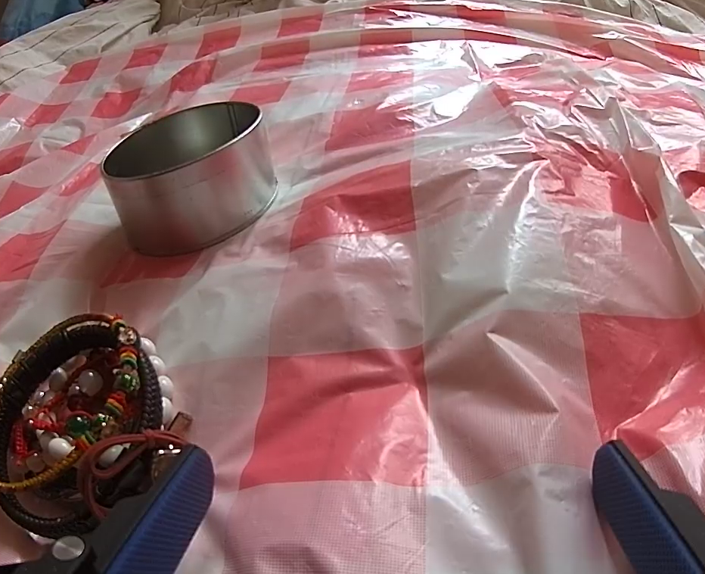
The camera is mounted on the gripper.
Operator: Find which of point (72,390) and point (403,119) lies farther from the camera.
Robot: point (403,119)
Operator: Of point (423,530) and point (138,313), which one is farther from the camera?
Robot: point (138,313)
Operator: For this image, determine the depth of point (121,214). I need it in centimeters.
Robot: approx. 23.1 cm
Operator: How do point (562,496) and point (425,213) compare, which is closer to the camera?
Robot: point (562,496)
